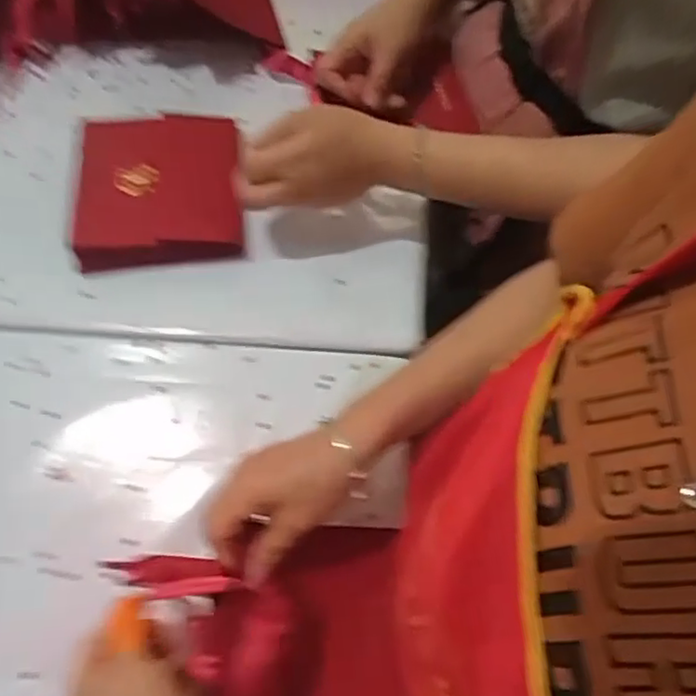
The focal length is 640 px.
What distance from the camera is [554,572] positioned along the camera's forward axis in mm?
210

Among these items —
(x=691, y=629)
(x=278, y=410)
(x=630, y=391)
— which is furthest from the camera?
(x=278, y=410)

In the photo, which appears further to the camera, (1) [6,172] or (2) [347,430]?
(1) [6,172]

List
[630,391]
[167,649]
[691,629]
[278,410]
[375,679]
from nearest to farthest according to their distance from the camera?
[691,629]
[630,391]
[167,649]
[375,679]
[278,410]

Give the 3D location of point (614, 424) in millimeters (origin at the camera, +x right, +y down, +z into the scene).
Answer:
(89, 26, 211)

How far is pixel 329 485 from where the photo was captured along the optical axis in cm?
39.2

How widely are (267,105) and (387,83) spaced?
12.2 cm

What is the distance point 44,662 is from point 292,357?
284 millimetres

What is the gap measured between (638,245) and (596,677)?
0.159 m

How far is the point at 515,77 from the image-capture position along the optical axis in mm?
566

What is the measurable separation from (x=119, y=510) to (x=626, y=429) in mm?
394

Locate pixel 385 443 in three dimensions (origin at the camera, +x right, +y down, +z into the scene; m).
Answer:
(0.024, 0.060, 0.399)

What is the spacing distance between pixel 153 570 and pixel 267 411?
0.143 meters

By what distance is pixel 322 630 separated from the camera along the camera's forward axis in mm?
450

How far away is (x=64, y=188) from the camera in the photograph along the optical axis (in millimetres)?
583

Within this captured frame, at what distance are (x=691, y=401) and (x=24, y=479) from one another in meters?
0.463

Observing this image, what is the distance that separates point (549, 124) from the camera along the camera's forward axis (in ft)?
1.825

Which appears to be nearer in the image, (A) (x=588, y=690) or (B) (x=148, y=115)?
(A) (x=588, y=690)

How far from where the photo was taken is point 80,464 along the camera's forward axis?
1.622ft

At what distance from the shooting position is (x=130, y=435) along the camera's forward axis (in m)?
0.507

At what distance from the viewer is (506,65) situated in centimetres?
56.7

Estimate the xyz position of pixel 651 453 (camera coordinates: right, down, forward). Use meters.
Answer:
(0.095, 0.033, 0.199)

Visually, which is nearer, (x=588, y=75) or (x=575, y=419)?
(x=575, y=419)
